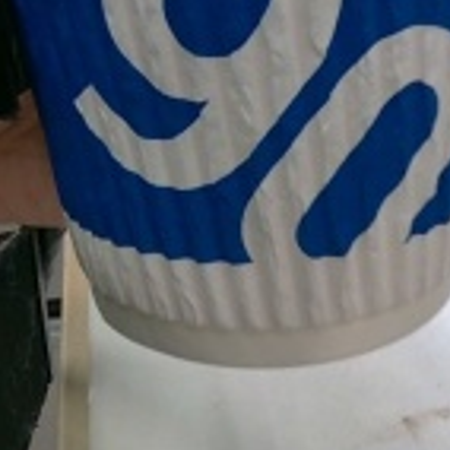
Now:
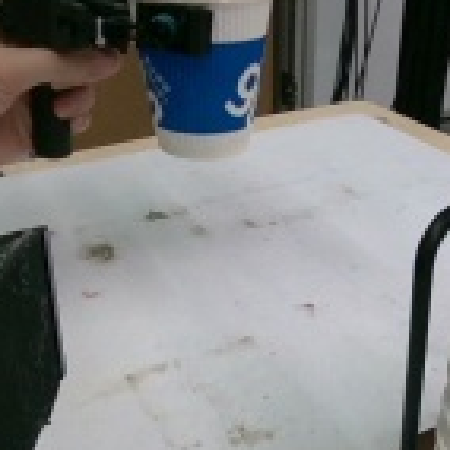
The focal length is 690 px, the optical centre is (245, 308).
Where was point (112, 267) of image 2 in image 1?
hidden
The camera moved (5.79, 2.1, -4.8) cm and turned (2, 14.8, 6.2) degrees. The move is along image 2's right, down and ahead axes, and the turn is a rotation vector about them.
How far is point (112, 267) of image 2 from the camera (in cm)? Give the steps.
Same point in image 1: hidden, so can't triangulate
Estimated depth ≈ 45.8 cm
